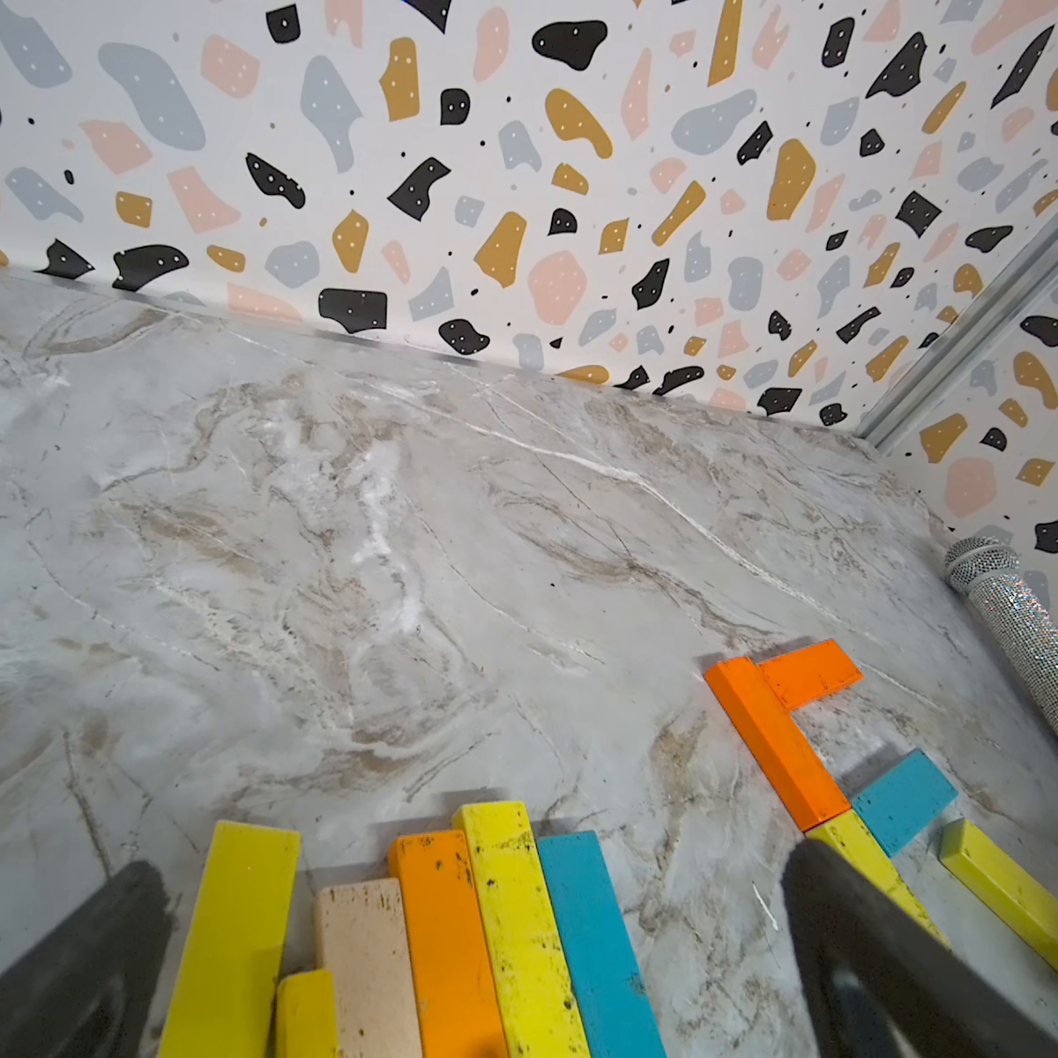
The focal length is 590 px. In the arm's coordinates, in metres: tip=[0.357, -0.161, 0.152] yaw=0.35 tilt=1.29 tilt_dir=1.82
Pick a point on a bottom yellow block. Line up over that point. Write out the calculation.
Bottom yellow block: at (295, 1004)
Spot straight below the gripper: (320, 1025)
Offset right in the image ≈ -0.008 m
Offset up in the image ≈ 0.004 m
Image right, in the arm's axes = (cos(yaw), sin(yaw)) = (cos(0.35), sin(0.35)) = (0.939, 0.343)
Image up, in the arm's axes = (-sin(yaw), cos(yaw)) = (-0.343, 0.939)
Move = offset right × image right + offset up × image up = -0.008 × (0.939, 0.343) + 0.004 × (-0.343, 0.939) = (-0.009, 0.001) m
Target = tip + move = (0.357, -0.161) + (-0.009, 0.001) = (0.348, -0.160) m
Distance to move = √((-0.009)² + 0.001²) = 0.009 m
Lined up to begin with (within 0.02 m)? 0.009 < 0.02, so yes
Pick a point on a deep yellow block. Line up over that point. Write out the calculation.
Deep yellow block: at (236, 935)
Spot straight below the gripper: (320, 1025)
Offset right in the image ≈ -0.028 m
Offset up in the image ≈ 0.023 m
Image right, in the arm's axes = (cos(yaw), sin(yaw)) = (cos(0.35), sin(0.35)) = (0.939, 0.343)
Image up, in the arm's axes = (-sin(yaw), cos(yaw)) = (-0.343, 0.939)
Move = offset right × image right + offset up × image up = -0.028 × (0.939, 0.343) + 0.023 × (-0.343, 0.939) = (-0.034, 0.012) m
Target = tip + move = (0.357, -0.161) + (-0.034, 0.012) = (0.323, -0.149) m
Distance to move = √((-0.034)² + 0.012²) = 0.036 m
Lined up to begin with (within 0.02 m)? 0.036 ≥ 0.02, so no
